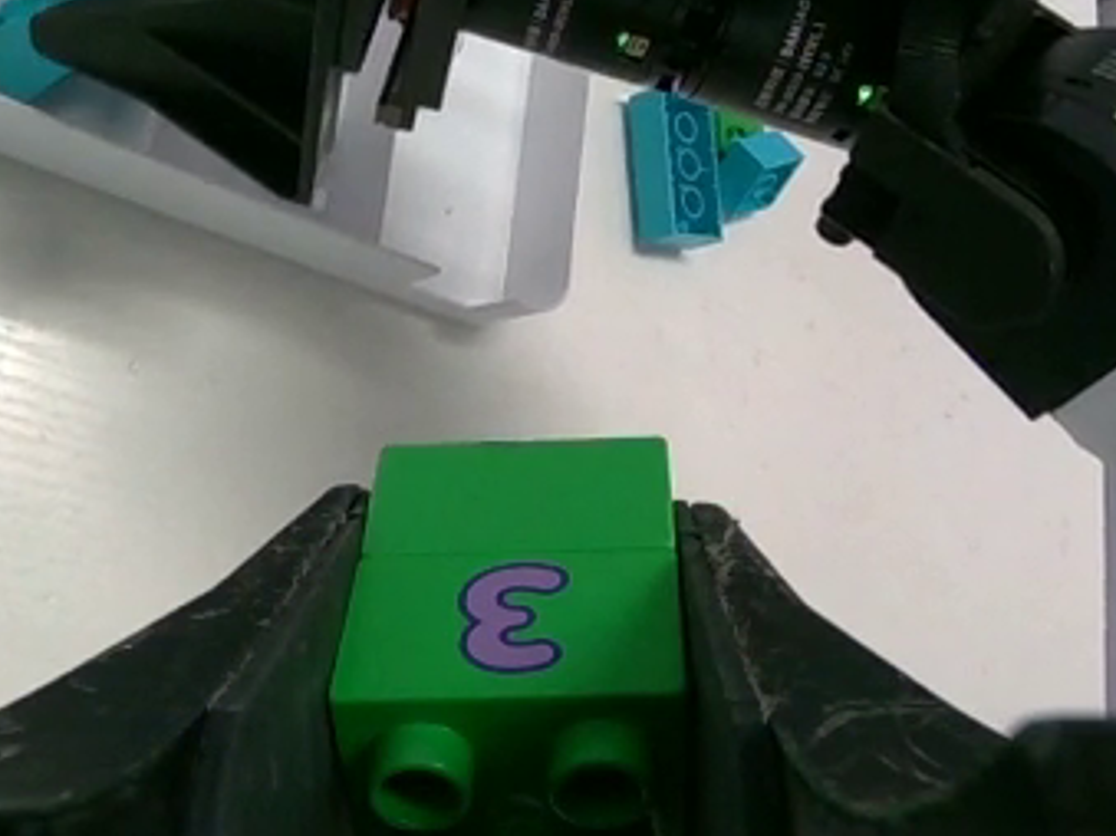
Operator: If a banner gradually covered the image from the top down, which of the green lego at (508, 696) or the green brick at (508, 498) would be hidden first?
Robot: the green brick
Operator: If a horizontal line swept up the image from its bottom edge, which would it touch first, the green lego at (508, 696) or the green brick at (508, 498)?
Robot: the green lego
